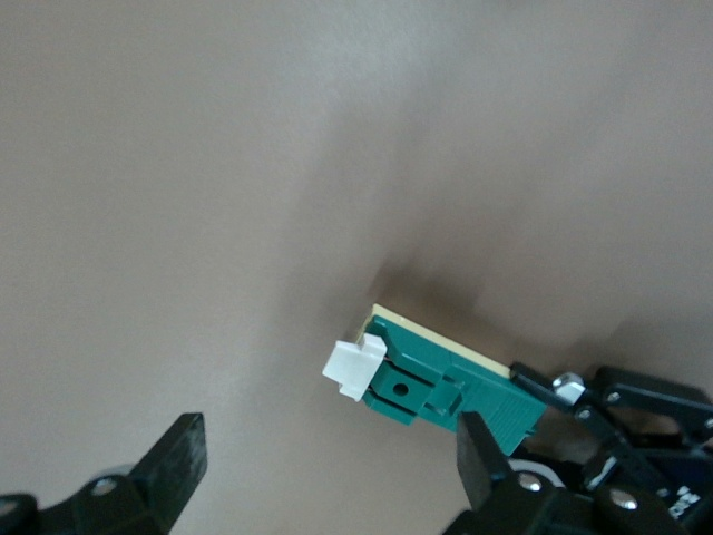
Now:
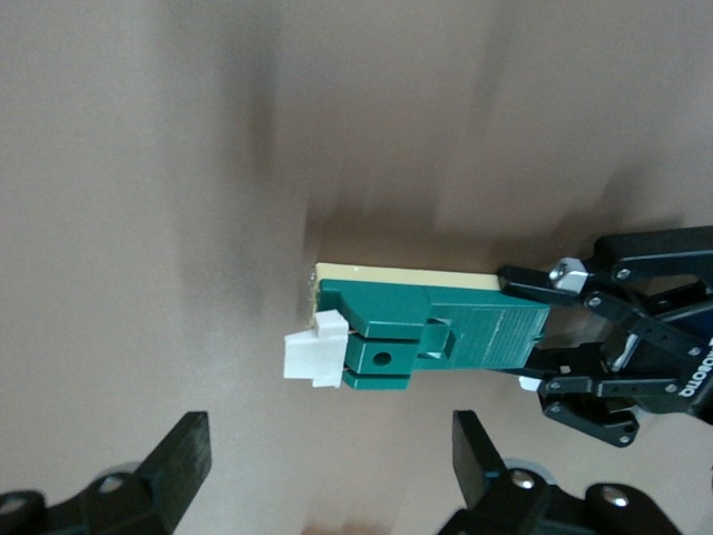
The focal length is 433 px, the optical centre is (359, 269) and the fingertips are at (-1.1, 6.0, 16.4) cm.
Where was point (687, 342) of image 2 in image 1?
[658, 481]
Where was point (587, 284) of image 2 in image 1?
[582, 398]
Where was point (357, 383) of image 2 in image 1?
[373, 404]
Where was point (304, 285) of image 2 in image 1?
[358, 317]
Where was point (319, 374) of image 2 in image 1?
[348, 383]
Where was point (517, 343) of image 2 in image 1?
[510, 429]
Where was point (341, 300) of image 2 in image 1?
[386, 333]
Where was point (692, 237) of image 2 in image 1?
[680, 389]
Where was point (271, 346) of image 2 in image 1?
[313, 356]
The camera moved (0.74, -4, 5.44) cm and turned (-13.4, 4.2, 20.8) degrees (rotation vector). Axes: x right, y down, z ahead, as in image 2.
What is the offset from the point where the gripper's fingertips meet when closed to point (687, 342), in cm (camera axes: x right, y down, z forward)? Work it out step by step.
In image 1: (658, 481)
Lens distortion: small
Without the rotation = (658, 481) rotated by (13.4, -4.2, -20.8) degrees = (632, 262)
Parallax in y = 262 - 342 = -80 px
Pixels from centre = 262 - 269 = -7 px
Depth = (focal length * move down - pixels from centre * move ahead) / parallax = (433 * (-4) - (-7) * 5.44) / (-80) = (-1732 - (-38.08)) / (-80) = -1693.92 / (-80) = 21.2 cm
Right of the camera ~ 16.3 cm
Down from the camera ~ 3.6 cm
From the fingertips = (right, down, depth) - fingertips = (16.3, 3.6, 21.2) - (-1.1, 6.0, 16.4) = (17.4, -2.4, 4.8) cm
Would closing now pinch that exact spot? no
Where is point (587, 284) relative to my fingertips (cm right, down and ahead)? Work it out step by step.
In image 1: (582, 398)
Lens distortion: small
Without the rotation = (582, 398) rotated by (13.4, -4.2, -20.8) degrees = (551, 216)
Parallax in y = 216 - 284 = -68 px
Pixels from centre = 216 - 269 = -53 px
Depth = (focal length * move down - pixels from centre * move ahead) / parallax = (433 * (-4) - (-53) * 5.44) / (-68) = (-1732 - (-288.32)) / (-68) = -1443.68 / (-68) = 21.2 cm
Right of the camera ~ 11.3 cm
Down from the camera ~ 0.8 cm
From the fingertips = (right, down, depth) - fingertips = (11.3, 0.8, 21.2) - (-1.1, 6.0, 16.4) = (12.4, -5.2, 4.8) cm
Would closing now pinch that exact spot? no
